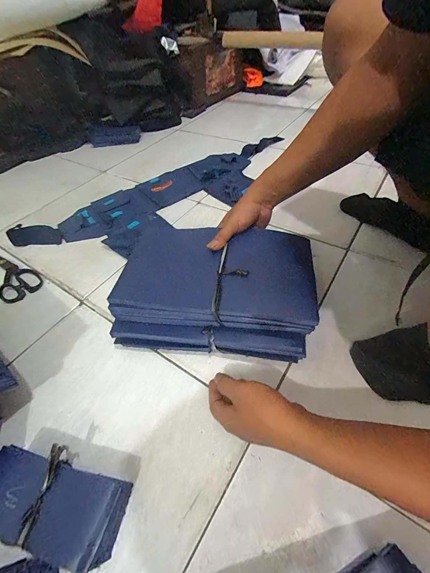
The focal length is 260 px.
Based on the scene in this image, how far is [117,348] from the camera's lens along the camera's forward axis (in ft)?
1.448

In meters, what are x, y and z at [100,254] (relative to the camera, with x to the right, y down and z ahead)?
(-0.264, -0.073, 0.604)

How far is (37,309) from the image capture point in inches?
20.17

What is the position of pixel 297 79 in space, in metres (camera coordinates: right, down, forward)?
(0.409, -1.024, 1.294)

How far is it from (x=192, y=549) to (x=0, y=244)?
0.739m

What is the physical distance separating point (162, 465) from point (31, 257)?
535 millimetres

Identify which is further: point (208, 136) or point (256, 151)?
point (208, 136)

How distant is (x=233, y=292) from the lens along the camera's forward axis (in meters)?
0.390

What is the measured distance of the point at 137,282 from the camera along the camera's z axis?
1.389 feet

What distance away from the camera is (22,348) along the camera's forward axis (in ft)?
1.502

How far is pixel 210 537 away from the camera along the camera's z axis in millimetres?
292

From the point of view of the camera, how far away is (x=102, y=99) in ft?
3.291

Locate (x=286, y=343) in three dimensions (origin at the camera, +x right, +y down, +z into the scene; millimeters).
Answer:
(106, 84, 385)

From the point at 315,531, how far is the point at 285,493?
43 millimetres

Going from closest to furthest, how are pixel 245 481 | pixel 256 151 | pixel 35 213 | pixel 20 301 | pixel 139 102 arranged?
1. pixel 245 481
2. pixel 20 301
3. pixel 35 213
4. pixel 256 151
5. pixel 139 102

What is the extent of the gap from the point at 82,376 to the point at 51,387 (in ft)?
0.159

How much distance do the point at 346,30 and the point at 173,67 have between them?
0.947 meters

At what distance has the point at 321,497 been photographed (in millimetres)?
307

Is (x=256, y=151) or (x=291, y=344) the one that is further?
(x=256, y=151)

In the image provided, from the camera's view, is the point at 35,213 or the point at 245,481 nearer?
the point at 245,481

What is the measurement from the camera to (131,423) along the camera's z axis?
37.1 centimetres

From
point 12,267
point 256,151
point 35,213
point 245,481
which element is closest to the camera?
point 245,481

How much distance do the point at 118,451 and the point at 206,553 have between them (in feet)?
0.503
